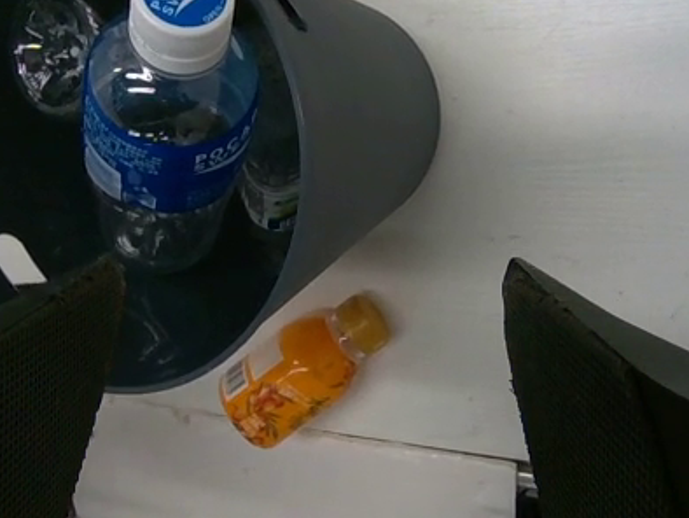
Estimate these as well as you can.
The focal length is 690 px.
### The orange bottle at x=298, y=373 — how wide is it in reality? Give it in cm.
Around 5.7 cm across.

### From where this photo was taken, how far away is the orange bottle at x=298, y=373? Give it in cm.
Depth: 45.7 cm.

